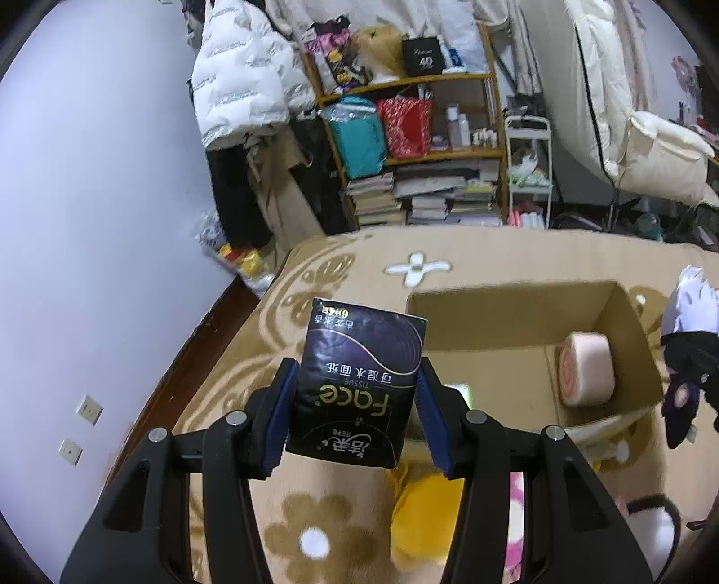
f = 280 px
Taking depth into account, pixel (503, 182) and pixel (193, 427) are 1235 mm apart.
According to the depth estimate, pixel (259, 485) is 248 mm from the camera.
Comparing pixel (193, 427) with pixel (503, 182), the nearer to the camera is pixel (193, 427).
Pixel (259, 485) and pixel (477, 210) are 1204 mm apart.
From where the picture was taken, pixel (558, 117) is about 622 mm away.
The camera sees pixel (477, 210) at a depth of 1086 mm.
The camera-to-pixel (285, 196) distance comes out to 1069 mm.
